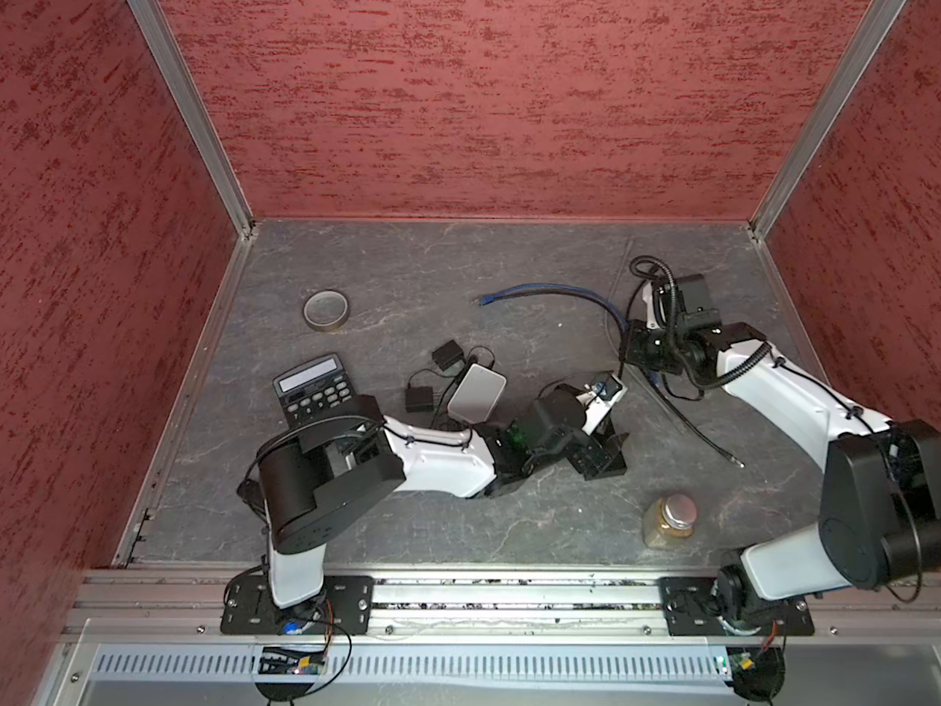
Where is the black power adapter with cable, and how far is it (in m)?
(418, 399), 0.957 m
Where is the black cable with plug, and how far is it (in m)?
(733, 459), 0.884 m
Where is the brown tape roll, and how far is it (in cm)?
(325, 310), 108.4 cm
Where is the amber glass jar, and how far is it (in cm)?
(668, 519), 73.4 cm
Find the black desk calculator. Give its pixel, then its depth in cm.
(320, 388), 94.4 cm
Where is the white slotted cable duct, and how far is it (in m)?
(359, 663), 0.712 m
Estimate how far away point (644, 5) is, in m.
0.889
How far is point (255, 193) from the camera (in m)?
1.217
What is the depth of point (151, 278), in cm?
92.0
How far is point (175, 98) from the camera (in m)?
0.997
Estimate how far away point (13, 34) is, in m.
0.649
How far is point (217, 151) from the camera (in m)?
1.106
